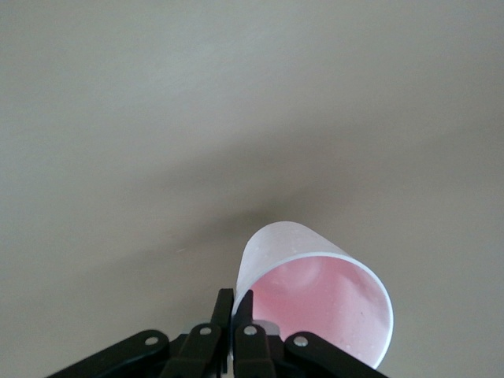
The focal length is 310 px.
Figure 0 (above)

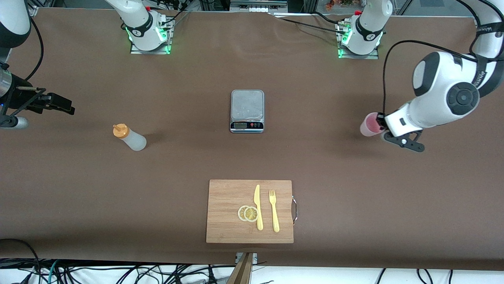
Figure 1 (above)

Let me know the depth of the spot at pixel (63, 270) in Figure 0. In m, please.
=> 0.358 m
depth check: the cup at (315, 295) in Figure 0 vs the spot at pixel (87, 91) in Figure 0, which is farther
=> the spot at pixel (87, 91) in Figure 0
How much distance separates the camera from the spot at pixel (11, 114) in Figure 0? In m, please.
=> 0.307 m
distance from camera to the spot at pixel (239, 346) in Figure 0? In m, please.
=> 0.106 m
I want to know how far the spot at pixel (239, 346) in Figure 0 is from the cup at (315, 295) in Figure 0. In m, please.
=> 0.113 m
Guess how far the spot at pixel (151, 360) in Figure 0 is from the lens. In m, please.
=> 0.104 m
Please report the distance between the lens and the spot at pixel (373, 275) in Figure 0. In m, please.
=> 0.141 m
